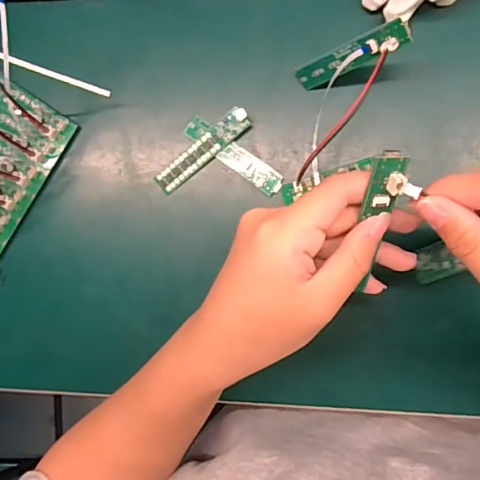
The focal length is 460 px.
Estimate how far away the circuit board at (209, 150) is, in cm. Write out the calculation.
Edge pixels: (160, 187), (247, 112)
Real size ≈ 8.6 cm
Apparent size = √((247 − 160)² + (187 − 112)²) = 115 px
Depth = focal length × real size / apparent size = 460 × 8.6 / 115 = 34.4 cm
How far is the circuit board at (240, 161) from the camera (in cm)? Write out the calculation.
Edge pixels: (188, 123), (280, 190)
Real size ≈ 8.4 cm
Apparent size = √((280 − 188)² + (190 − 123)²) = 114 px
Depth = focal length × real size / apparent size = 460 × 8.4 / 114 = 33.9 cm
